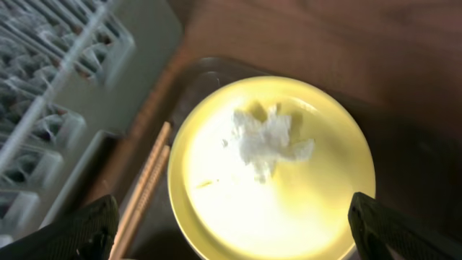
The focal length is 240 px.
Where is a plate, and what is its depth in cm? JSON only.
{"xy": [247, 219], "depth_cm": 21.7}
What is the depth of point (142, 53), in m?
0.263
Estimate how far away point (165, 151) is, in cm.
25.9
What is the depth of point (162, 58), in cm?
29.4
